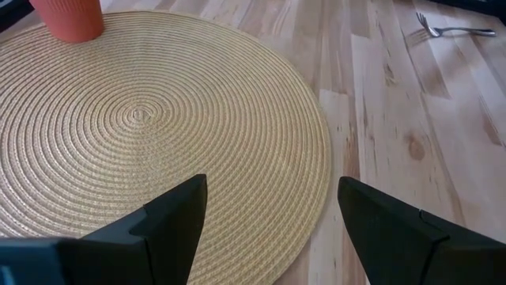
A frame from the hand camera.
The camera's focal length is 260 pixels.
Operator: The orange plastic cup at <71, 17>, left of the hand or right of it?
A: left
B: right
Robot: A
Operator: fingertips to the orange plastic cup at <71, 17>, forward component along the approach axis only?
A: 20.3 centimeters
B: 12.0 centimeters
Robot: A
Operator: What's the image-vertical offset of the orange plastic cup at <71, 17> from the gripper's line in the wrist camera?
A: up by 9.1 centimeters
B: down by 9.1 centimeters
Robot: A
